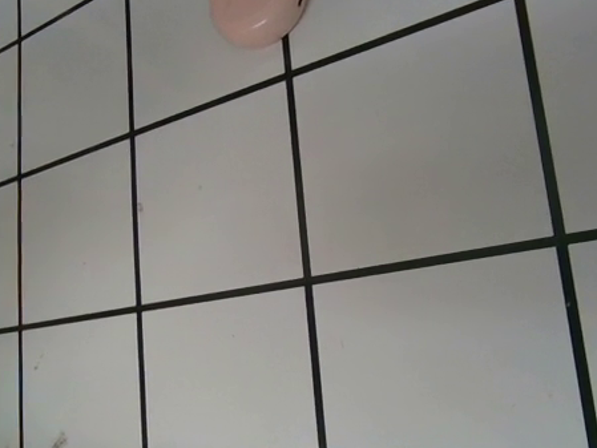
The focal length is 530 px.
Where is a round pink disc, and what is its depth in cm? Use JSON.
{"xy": [259, 0], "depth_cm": 24.0}
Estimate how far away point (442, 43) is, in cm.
21.4
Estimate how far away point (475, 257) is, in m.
0.200
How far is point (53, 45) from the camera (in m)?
0.340
